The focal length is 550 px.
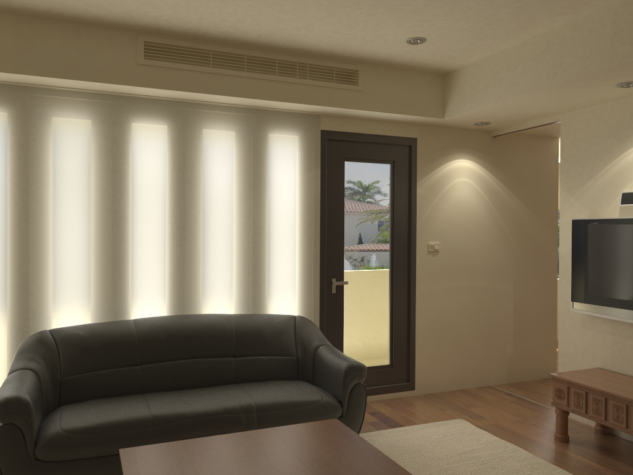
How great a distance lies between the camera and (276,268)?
15.3 ft

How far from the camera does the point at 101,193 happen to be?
4126 mm

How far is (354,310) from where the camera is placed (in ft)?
16.6

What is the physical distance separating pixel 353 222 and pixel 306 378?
1510 millimetres

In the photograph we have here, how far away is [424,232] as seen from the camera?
529 centimetres

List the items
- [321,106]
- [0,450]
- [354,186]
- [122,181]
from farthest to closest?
[354,186], [321,106], [122,181], [0,450]

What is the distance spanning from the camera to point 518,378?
5.76m

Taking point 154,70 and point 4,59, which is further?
point 154,70

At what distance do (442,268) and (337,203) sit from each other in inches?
50.6

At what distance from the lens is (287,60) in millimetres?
4405

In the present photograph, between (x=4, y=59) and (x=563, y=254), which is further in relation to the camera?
(x=563, y=254)

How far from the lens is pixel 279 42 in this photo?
4177 millimetres

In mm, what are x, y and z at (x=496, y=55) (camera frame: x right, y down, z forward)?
(1433, -1448, 4360)

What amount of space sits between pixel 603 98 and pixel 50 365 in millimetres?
4425

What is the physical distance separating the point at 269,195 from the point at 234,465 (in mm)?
2542

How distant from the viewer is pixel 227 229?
4507 mm

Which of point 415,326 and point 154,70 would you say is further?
point 415,326

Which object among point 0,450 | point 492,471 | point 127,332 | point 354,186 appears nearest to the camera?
point 0,450

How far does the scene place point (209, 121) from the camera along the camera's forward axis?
444cm

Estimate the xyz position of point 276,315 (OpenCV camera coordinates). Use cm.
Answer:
(-32, 63, 444)

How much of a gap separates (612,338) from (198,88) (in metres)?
3.73

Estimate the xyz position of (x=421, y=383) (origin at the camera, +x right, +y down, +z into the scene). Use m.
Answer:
(1.01, 1.41, 5.29)

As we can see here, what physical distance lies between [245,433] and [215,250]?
1863mm
